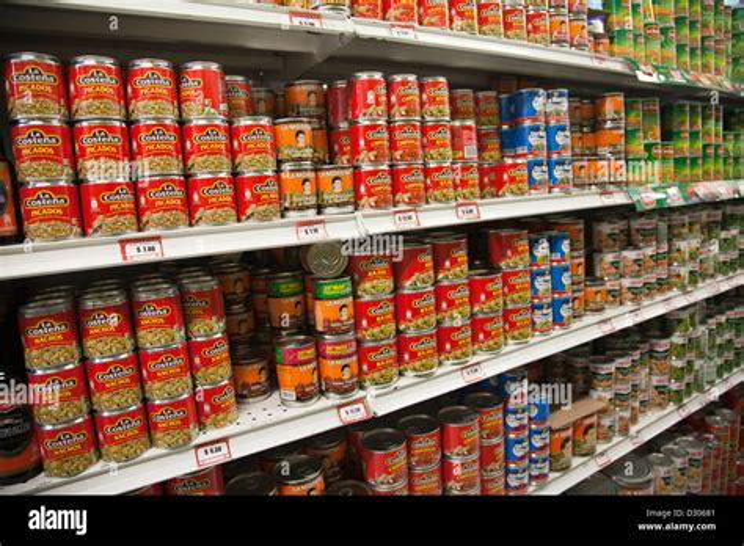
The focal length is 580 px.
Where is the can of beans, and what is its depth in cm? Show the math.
Position in the image: (297, 371)
Opposite edges: (294, 336), (300, 405)
Span in the image = sqrt((300 - 294)^2 + (405 - 336)^2) = 69 px
Actual span ≈ 10.5 cm
Distance from the camera = focal length * actual span / span in the image = 580 * 10.5 / 69 = 88.3 cm
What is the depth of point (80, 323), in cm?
73.7
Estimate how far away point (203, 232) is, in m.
0.759
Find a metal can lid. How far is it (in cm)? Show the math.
Position in the image: (251, 485)
Opposite edges: (226, 485), (275, 484)
Span in the image = sqrt((275 - 226)^2 + (485 - 484)^2) = 49 px
Actual span ≈ 7.5 cm
Distance from the camera = focal length * actual span / span in the image = 580 * 7.5 / 49 = 88.8 cm
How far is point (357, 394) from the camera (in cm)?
91.7
